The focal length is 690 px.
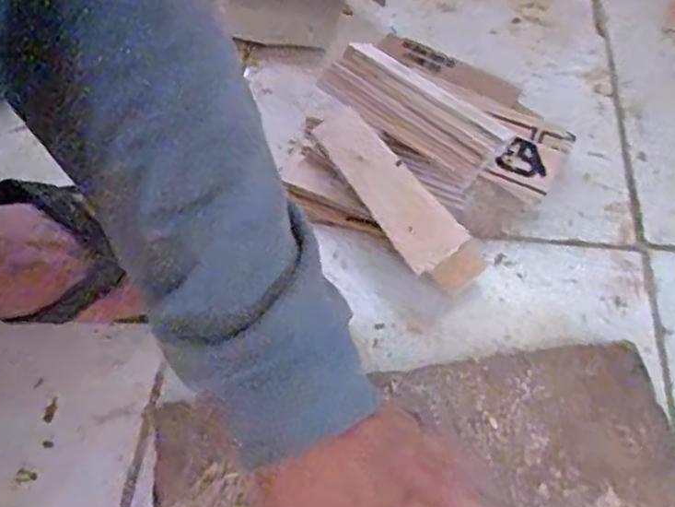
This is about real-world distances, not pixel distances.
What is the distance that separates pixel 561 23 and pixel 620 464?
0.392 meters

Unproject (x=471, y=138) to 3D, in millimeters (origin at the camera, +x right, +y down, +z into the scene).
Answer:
(84, -72, 429)

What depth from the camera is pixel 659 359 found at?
1.388 feet

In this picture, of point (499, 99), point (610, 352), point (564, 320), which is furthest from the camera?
point (499, 99)

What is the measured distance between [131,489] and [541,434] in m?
0.226

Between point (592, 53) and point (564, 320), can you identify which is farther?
point (592, 53)

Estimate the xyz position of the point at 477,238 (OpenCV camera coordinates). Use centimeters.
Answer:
(9.4, -1.0, 46.1)

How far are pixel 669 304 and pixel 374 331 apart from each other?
19.1 centimetres

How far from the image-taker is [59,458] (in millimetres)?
393

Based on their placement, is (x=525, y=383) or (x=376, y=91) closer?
(x=525, y=383)

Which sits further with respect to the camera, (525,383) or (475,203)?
(475,203)

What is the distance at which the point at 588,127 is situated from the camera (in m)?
0.527

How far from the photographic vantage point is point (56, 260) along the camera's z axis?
1.334ft

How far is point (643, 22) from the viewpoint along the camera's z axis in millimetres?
582

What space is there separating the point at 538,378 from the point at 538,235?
0.119 metres

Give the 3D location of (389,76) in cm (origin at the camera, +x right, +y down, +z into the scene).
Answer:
(3.3, -11.4, 44.0)

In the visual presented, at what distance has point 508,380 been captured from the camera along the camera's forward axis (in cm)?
39.0

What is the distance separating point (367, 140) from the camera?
444 mm

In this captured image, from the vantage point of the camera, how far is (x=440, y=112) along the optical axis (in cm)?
43.2

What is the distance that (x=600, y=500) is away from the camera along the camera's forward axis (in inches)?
13.91

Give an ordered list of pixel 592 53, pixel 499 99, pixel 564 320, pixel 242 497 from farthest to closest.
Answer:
pixel 592 53 → pixel 499 99 → pixel 564 320 → pixel 242 497

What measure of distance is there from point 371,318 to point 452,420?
0.281ft

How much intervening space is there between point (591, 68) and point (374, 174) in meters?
0.257
